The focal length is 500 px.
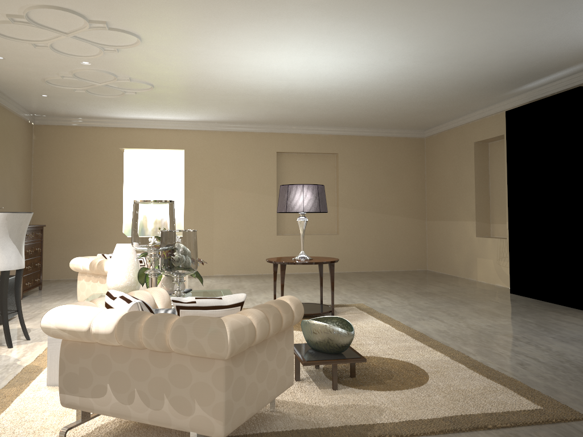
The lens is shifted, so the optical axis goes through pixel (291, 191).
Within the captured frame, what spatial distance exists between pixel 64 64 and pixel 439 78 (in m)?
3.80

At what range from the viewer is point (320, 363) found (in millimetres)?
2550

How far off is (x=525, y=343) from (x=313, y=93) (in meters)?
3.58

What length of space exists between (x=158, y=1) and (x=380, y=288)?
4332 millimetres

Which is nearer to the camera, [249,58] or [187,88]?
[249,58]

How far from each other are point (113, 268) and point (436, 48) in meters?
3.23

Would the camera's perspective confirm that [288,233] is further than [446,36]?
Yes

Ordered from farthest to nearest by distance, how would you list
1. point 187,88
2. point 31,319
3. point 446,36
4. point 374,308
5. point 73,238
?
1. point 73,238
2. point 187,88
3. point 374,308
4. point 31,319
5. point 446,36

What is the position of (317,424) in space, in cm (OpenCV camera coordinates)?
(11, 99, 214)

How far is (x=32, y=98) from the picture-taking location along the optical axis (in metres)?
6.26

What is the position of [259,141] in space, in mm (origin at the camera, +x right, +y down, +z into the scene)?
(-503, -789, 8024)

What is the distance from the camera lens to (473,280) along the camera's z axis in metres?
7.04

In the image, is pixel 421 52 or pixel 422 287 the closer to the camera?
pixel 421 52

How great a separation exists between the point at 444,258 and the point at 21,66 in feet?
20.6

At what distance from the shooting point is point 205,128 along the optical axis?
7.83m

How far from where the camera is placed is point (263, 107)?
675cm

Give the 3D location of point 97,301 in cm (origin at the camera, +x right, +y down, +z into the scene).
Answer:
(-81, 46, 211)

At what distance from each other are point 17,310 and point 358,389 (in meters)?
2.59

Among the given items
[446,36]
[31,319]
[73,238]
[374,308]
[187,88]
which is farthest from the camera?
[73,238]

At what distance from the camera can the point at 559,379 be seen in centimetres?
277

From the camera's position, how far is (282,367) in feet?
6.85

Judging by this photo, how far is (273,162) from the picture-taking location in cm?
805

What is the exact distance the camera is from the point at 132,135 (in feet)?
25.1
